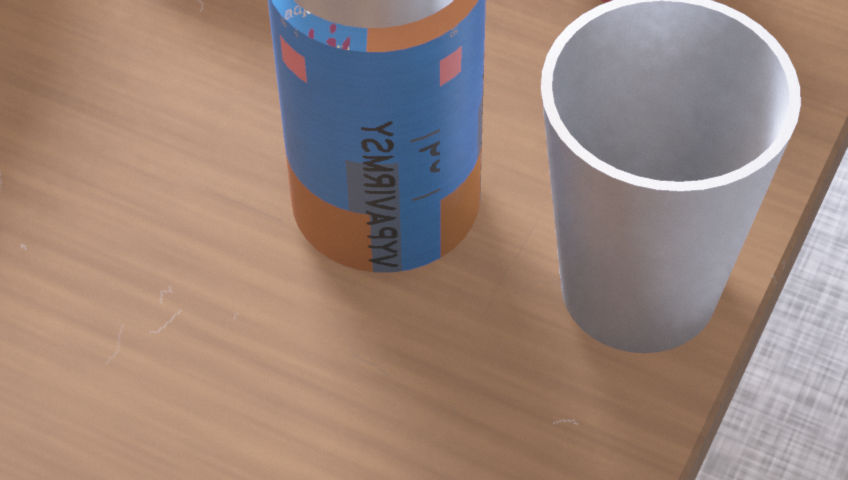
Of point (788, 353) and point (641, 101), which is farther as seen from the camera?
point (788, 353)

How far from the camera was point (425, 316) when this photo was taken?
57.9 centimetres

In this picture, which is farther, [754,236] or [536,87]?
[536,87]

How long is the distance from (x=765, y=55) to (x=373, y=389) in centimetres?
15.8

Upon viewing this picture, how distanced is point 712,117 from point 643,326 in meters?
0.067

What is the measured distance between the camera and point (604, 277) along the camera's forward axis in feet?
1.756

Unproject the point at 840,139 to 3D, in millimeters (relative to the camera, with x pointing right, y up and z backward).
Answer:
(143, 35, -621)

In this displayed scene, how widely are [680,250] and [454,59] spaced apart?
0.084 m

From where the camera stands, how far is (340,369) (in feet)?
1.862

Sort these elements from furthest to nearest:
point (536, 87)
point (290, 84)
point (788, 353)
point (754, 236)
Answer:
point (788, 353)
point (536, 87)
point (754, 236)
point (290, 84)

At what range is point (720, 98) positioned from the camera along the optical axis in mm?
541

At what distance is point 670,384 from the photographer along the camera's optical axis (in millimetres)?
563

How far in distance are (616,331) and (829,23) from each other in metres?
0.164

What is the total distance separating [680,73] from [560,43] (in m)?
0.048

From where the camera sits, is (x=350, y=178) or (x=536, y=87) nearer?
(x=350, y=178)

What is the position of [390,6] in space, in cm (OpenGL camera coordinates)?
(-0.9, 6.3, -48.4)

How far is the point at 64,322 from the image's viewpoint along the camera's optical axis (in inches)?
22.78

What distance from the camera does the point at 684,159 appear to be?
56.7 cm

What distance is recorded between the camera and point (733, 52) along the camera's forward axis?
527 mm

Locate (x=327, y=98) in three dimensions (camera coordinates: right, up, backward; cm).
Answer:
(-2.8, 4.1, -51.6)

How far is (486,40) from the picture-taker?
0.647 m

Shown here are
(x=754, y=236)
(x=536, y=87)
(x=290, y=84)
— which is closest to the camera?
(x=290, y=84)

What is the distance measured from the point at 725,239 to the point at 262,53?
0.204m
